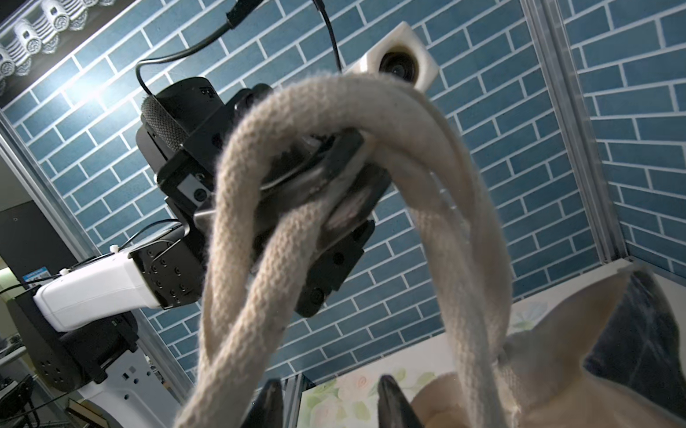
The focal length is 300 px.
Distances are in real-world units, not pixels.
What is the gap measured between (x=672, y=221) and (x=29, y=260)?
131.2cm

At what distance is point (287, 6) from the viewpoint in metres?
0.550

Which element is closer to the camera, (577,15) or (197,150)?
(197,150)

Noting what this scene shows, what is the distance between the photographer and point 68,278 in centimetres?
27.5

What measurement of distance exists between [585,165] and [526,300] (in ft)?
0.876

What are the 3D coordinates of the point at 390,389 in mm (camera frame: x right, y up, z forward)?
(13, -46, 83)

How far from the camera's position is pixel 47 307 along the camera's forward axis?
28.8cm

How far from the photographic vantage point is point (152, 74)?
0.574 meters

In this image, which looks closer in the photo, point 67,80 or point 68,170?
point 67,80

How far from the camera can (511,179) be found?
2.065 feet

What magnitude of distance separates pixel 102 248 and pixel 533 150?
3.156 feet

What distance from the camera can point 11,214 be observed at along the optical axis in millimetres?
676

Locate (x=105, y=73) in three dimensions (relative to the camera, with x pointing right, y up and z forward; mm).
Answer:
(-476, 263, 574)

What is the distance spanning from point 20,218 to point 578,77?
1.233 metres

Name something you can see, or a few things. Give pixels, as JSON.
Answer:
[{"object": "cream handles", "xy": [243, 164]}]

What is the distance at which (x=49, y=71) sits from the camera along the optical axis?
57.4 cm

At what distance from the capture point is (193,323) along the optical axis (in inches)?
28.11

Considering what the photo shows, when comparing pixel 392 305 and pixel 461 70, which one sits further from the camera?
pixel 392 305
